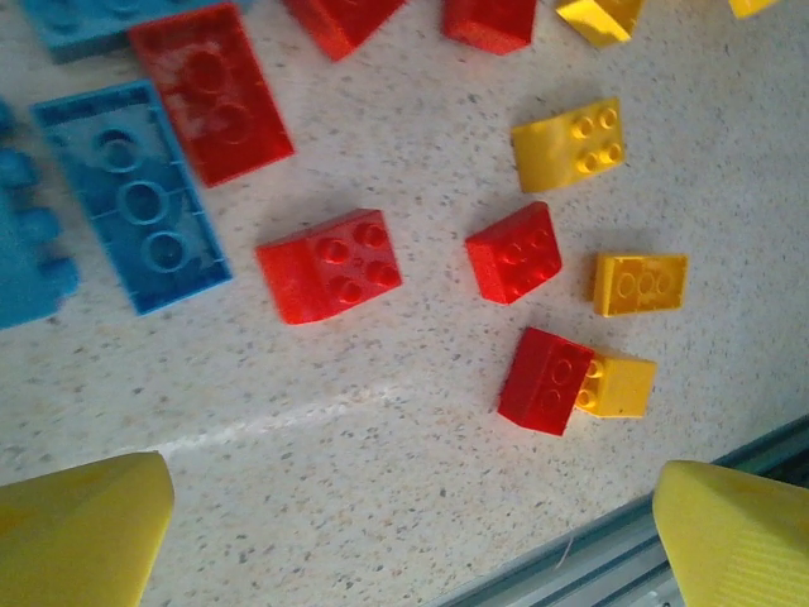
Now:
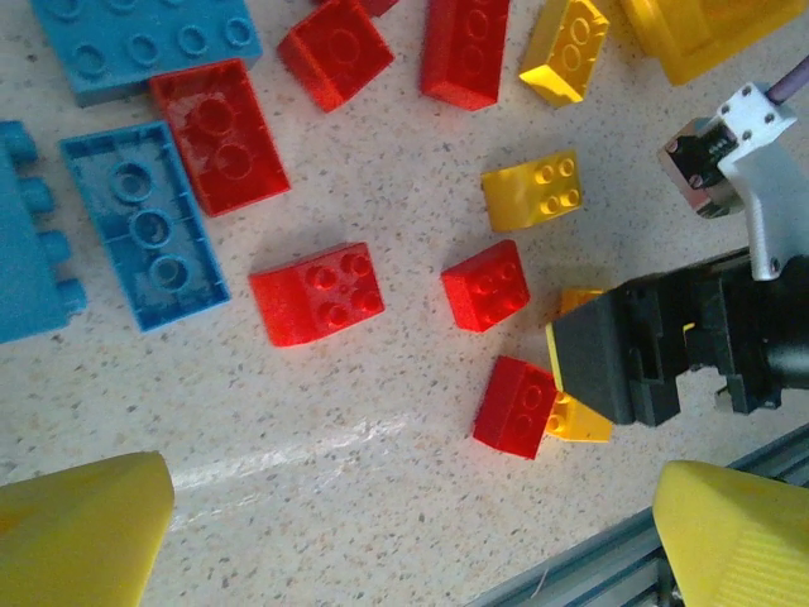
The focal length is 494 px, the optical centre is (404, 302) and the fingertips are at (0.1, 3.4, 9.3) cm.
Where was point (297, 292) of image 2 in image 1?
[307, 267]
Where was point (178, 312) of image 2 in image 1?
[178, 293]
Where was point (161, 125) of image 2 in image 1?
[144, 85]
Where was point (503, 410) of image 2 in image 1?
[530, 385]
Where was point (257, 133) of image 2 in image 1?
[255, 90]
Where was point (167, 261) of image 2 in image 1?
[162, 237]
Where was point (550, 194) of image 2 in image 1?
[588, 149]
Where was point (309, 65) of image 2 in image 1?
[313, 7]
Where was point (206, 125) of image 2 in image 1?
[198, 82]
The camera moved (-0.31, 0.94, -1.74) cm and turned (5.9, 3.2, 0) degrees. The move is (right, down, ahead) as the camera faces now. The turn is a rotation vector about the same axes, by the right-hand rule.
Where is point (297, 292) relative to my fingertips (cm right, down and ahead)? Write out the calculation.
Match in image 1: (307, 267)
Lens distortion: small
With the camera's turn undone = (307, 267) rotated by (-5.9, -3.2, 0) degrees = (278, 318)
Parallax in y = 318 - 292 = 26 px
Pixels from centre = 318 - 302 = 16 px
Depth = (focal length × move down - pixels from centre × move ahead) / parallax = (494 × 0.94 - 16 × (-1.74)) / 26 = (464.36 - (-27.84)) / 26 = 492.2 / 26 = 18.9 cm
Right of the camera = (x - centre x) × depth / focal length = (297 - 404) × 18.9 / 494 = -4.1 cm
Down from the camera = (y - centre y) × depth / focal length = (292 - 302) × 18.9 / 494 = -0.4 cm
From the fingertips = (right, down, depth) - fingertips = (-4.1, -0.4, 18.9) - (0.1, 3.4, 9.3) = (-4.2, -3.8, 9.6) cm
Between the fingers? no
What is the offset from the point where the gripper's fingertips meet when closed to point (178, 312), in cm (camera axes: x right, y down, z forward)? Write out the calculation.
Match in image 1: (178, 293)
Lens distortion: small
With the camera's turn undone = (178, 293) rotated by (-5.9, -3.2, 0) degrees = (143, 344)
Parallax in x = 143 - 178 = -35 px
Pixels from centre = 143 - 404 = -261 px
Depth = (focal length × move right - pixels from centre × move ahead) / parallax = (494 × (-0.31) - (-261) × (-1.74)) / (-35) = (-153.14 - 454.14) / (-35) = -607.28 / (-35) = 17.4 cm
Right of the camera = (x - centre x) × depth / focal length = (178 - 404) × 17.4 / 494 = -8.0 cm
Down from the camera = (y - centre y) × depth / focal length = (312 - 302) × 17.4 / 494 = 0.4 cm
From the fingertips = (right, down, depth) - fingertips = (-8.0, 0.4, 17.4) - (0.1, 3.4, 9.3) = (-8.1, -3.0, 8.1) cm
Between the fingers? no
